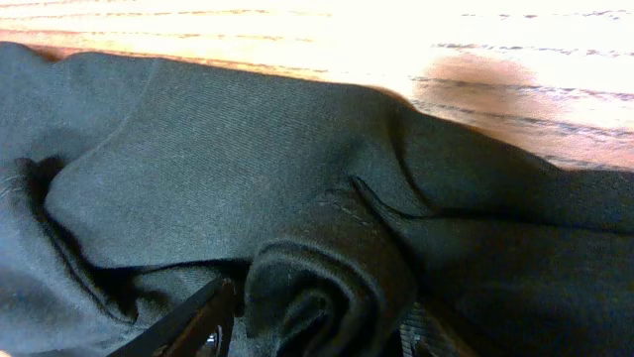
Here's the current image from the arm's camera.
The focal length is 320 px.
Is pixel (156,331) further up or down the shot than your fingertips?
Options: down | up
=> down
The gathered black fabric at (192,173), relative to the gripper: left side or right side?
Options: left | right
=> left
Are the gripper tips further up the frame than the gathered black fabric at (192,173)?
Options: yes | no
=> no
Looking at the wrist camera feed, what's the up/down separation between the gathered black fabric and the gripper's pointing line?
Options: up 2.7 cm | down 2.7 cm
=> up 2.7 cm
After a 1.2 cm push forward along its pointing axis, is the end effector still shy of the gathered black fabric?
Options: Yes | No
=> Yes
